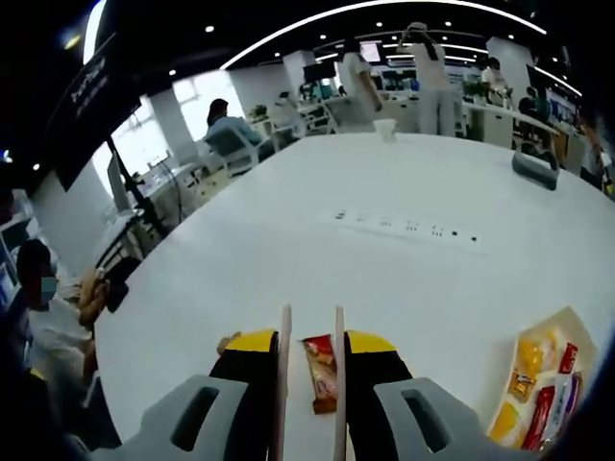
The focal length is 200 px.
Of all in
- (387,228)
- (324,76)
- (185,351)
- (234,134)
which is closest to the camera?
(185,351)

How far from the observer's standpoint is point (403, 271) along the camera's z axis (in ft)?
0.769

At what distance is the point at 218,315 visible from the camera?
254 mm

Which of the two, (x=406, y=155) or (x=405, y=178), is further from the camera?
(x=406, y=155)

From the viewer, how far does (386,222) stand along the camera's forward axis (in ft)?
1.017

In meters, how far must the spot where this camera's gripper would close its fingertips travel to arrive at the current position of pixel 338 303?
0.104

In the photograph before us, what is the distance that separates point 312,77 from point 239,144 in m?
2.502

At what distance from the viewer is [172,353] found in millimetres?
213

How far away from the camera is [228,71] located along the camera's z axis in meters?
3.601

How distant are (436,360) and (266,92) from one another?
240.20 inches

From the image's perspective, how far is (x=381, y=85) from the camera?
1.963 meters

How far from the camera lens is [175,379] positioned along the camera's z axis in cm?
18.0

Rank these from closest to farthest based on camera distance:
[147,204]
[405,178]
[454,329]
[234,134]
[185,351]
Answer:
[454,329] → [185,351] → [405,178] → [147,204] → [234,134]

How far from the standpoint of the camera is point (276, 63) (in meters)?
4.284

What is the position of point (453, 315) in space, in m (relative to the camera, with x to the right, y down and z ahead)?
(0.154, 0.083, 0.169)

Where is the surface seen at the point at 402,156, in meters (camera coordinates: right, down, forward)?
(0.257, -0.229, 0.495)

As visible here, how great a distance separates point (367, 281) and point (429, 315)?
8.7cm

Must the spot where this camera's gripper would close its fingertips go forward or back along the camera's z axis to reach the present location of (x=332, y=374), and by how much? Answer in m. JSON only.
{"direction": "forward", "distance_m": 0.030}

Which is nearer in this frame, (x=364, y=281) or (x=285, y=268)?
(x=364, y=281)

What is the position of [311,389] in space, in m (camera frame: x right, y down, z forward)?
(0.002, 0.145, 0.157)

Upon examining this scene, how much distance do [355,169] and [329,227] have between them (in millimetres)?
234

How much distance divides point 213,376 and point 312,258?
0.789ft

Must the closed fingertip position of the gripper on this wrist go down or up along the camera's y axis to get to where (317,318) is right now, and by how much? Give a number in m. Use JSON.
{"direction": "down", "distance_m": 0.035}

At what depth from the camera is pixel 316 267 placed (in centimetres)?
27.9

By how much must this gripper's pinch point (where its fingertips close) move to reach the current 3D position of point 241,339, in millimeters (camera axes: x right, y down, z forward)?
(-46, -3, -36)

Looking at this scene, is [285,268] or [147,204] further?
[147,204]

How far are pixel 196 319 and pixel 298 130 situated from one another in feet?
7.610
